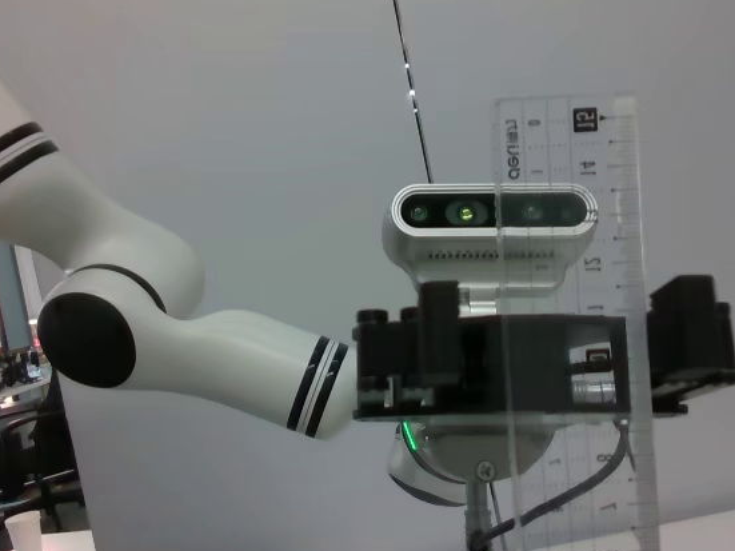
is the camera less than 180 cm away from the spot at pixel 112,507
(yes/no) Yes
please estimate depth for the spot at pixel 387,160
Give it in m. About 0.799 m
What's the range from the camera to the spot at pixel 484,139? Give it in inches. About 31.4 in
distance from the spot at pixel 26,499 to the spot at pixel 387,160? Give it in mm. About 3471 mm
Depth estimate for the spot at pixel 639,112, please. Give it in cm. About 79.7 cm
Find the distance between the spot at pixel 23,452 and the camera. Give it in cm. About 369.6 cm
